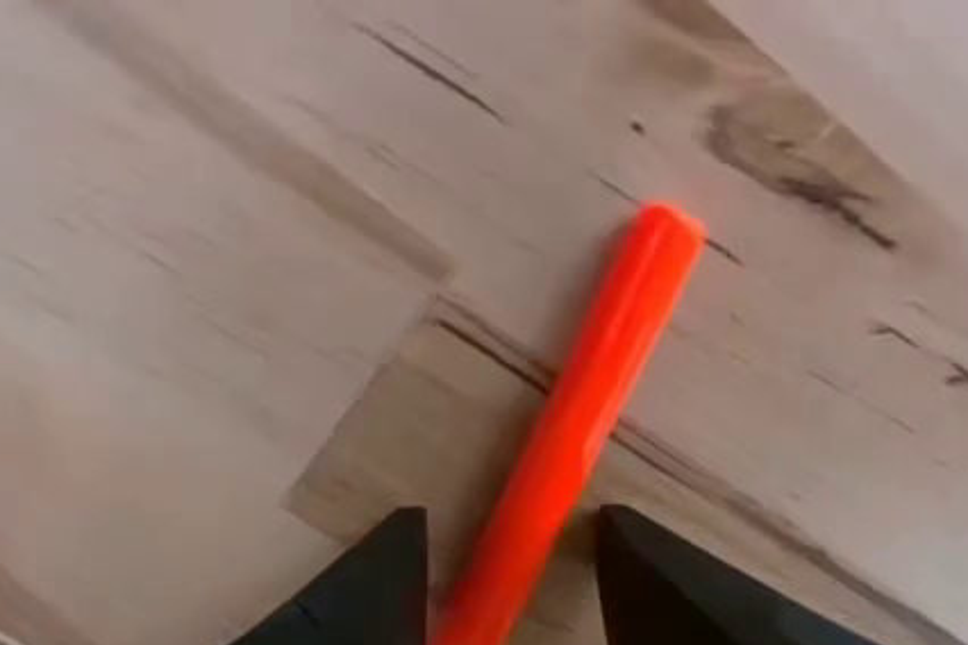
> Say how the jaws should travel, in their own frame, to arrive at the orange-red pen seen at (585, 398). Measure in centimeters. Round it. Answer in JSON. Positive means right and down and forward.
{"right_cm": 1, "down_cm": -2, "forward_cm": 0}
